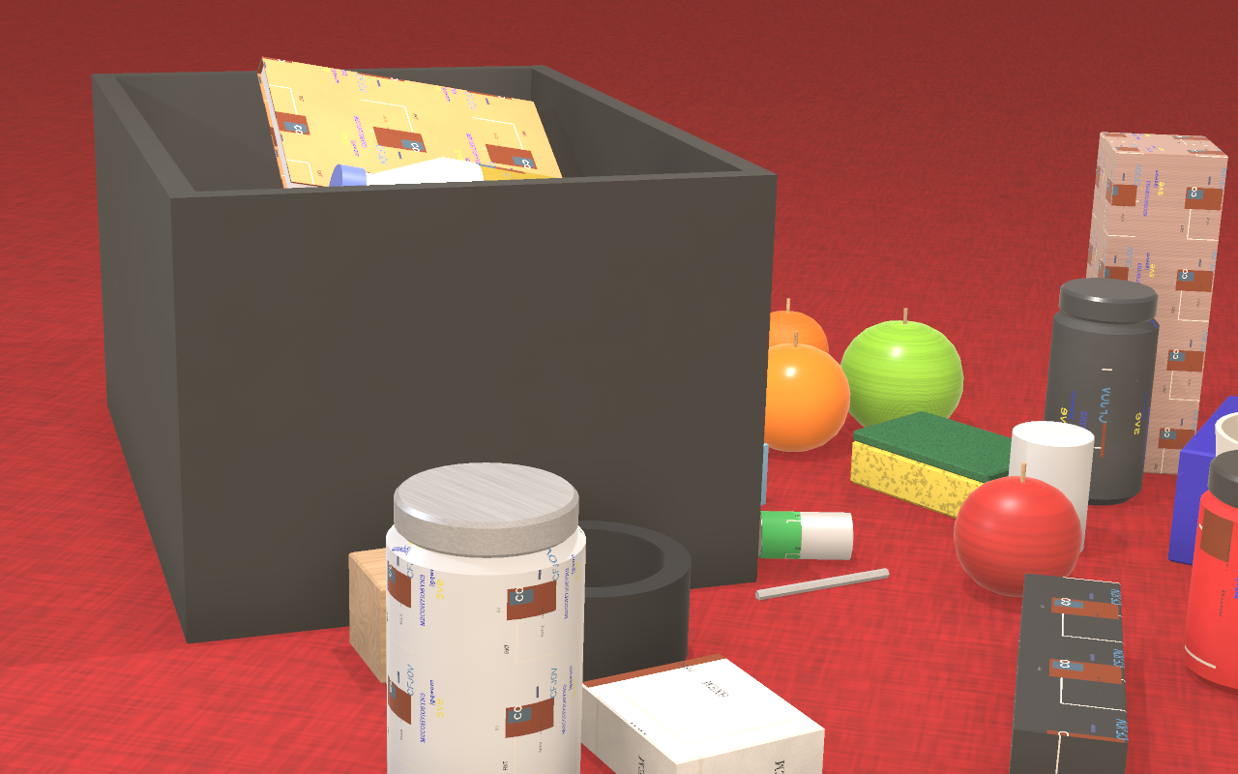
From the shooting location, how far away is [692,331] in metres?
1.02

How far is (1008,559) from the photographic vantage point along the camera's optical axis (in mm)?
1033

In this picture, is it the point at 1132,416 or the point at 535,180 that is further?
the point at 1132,416

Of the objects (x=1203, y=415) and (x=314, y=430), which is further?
(x=1203, y=415)

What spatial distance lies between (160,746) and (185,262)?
219 millimetres

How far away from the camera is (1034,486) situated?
1.05 metres

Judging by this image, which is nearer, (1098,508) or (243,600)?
(243,600)

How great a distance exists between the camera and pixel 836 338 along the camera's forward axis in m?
1.55

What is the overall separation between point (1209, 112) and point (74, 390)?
1.82 m

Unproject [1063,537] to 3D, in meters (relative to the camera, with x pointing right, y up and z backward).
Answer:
(0.229, -0.077, -1.035)

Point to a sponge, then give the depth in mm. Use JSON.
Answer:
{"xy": [928, 460], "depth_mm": 1180}

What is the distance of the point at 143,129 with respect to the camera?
1.09m

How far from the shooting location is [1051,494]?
104.6cm

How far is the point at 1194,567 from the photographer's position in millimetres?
961

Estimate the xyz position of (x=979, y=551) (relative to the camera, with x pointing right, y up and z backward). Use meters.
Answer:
(0.187, -0.085, -1.041)

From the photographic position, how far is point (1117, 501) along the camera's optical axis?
1202 millimetres

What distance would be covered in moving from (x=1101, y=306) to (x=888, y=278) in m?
0.58

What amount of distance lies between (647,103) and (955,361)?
142.2cm
